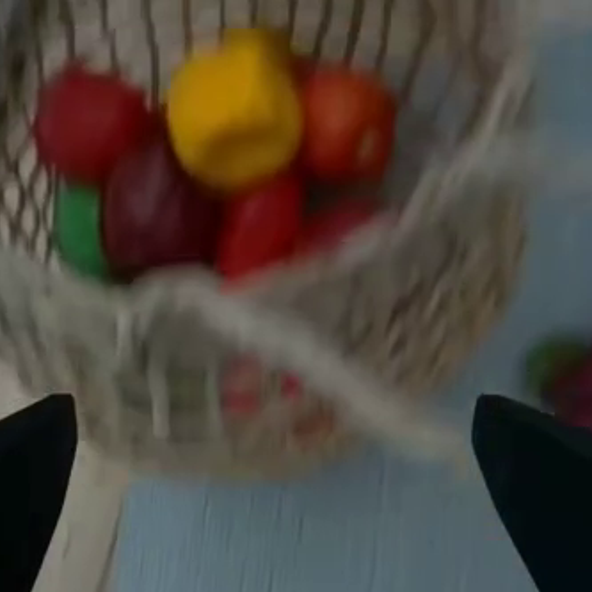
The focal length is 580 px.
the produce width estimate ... 78 millimeters
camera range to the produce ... 319 millimeters
